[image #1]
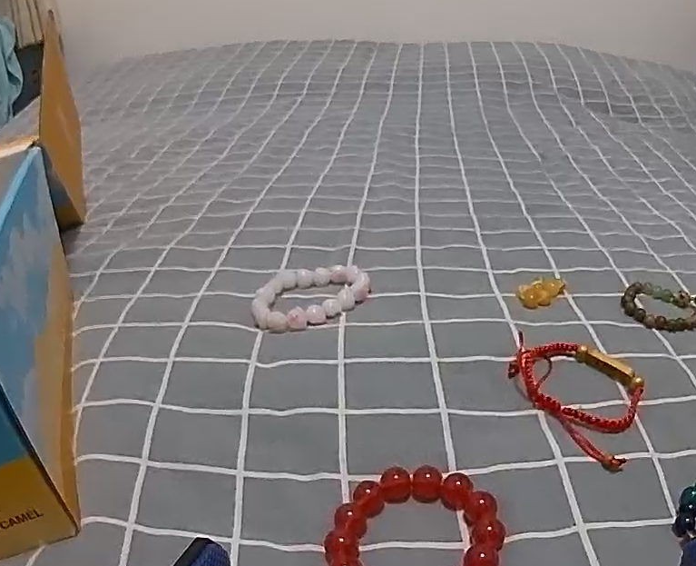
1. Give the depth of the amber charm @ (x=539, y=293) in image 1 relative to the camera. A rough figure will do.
35 centimetres
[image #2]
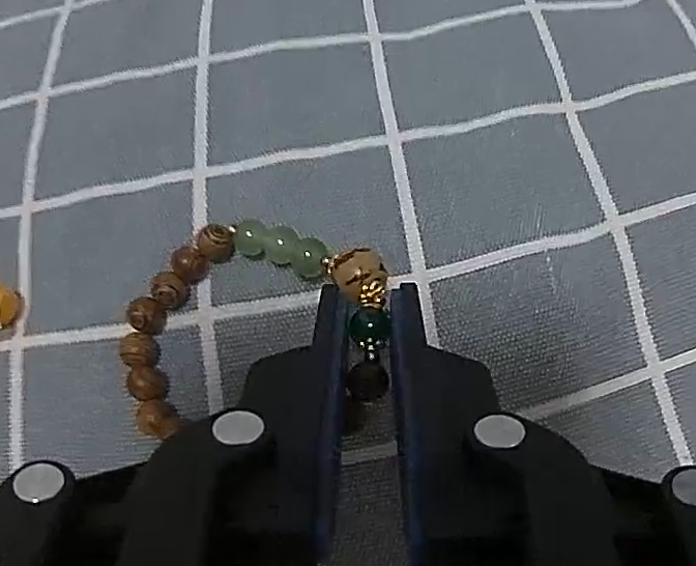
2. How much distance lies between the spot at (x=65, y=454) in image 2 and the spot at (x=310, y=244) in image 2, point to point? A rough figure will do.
7 centimetres
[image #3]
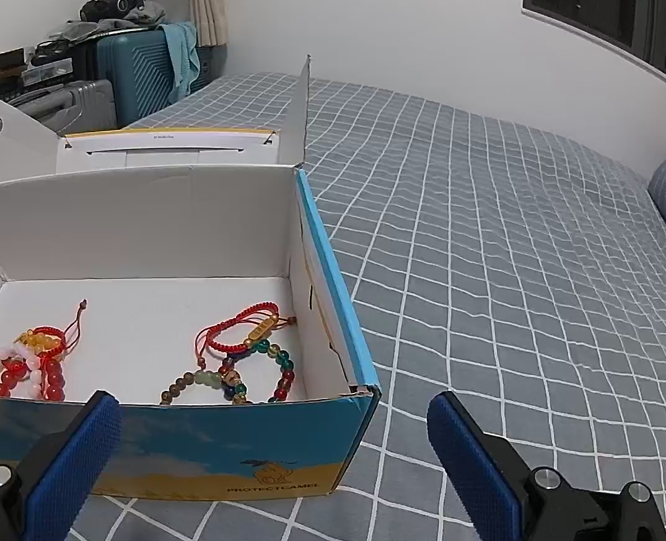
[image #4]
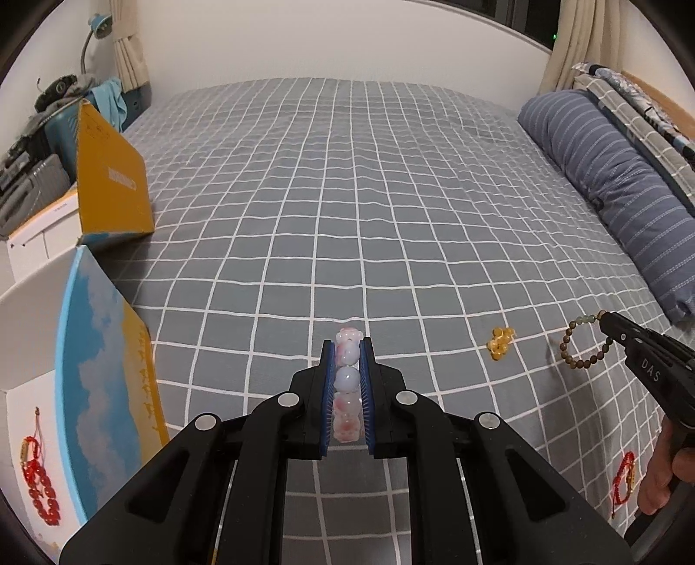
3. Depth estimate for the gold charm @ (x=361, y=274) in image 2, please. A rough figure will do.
14 centimetres
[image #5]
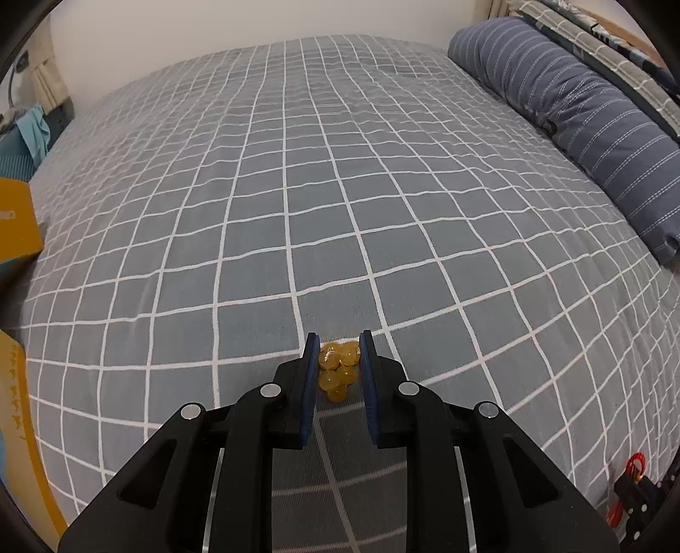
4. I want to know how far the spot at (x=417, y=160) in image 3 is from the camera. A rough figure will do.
78 centimetres
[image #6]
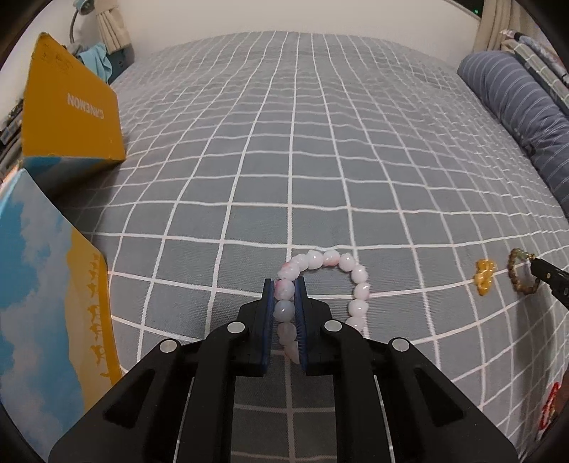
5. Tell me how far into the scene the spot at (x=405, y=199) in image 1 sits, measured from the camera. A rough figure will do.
52 centimetres
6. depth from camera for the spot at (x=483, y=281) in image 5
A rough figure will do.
16 centimetres
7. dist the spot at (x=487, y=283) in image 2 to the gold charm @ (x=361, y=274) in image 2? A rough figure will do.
3 centimetres
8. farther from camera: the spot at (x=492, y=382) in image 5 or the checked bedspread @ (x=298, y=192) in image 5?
the checked bedspread @ (x=298, y=192) in image 5
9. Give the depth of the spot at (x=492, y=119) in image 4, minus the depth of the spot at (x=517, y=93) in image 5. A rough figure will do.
28 centimetres
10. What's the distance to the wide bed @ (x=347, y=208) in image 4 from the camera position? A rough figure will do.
34 centimetres
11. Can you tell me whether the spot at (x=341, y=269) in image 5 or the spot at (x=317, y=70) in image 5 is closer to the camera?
the spot at (x=341, y=269) in image 5
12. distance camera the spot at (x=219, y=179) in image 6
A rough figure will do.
20 centimetres
